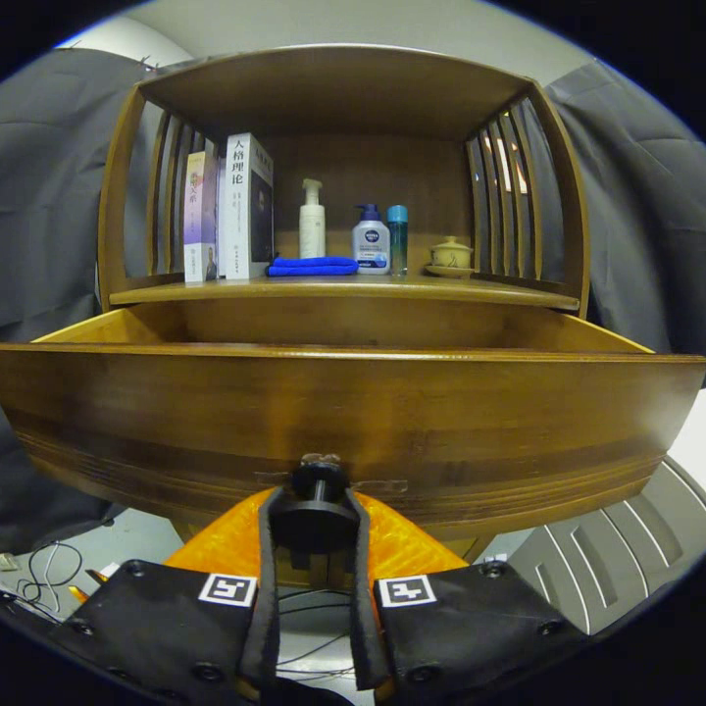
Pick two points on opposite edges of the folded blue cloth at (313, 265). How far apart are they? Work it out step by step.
True size ≈ 13.2 cm
Opposite edges: (269, 267), (357, 265)
Size in the image = sqrt((357 - 269)^2 + (267 - 265)^2) = 88 px
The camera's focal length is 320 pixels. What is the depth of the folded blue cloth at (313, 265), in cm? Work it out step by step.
Depth = focal length * true size / size in the image = 320 * 13.2 / 88 = 48.0 cm
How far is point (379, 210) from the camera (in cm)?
56.1
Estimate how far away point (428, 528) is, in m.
0.15
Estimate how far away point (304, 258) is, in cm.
50.6
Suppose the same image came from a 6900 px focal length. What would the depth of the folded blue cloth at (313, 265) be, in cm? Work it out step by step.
Depth = focal length * true size / size in the image = 6900 * 13.2 / 88 = 1035.0 cm
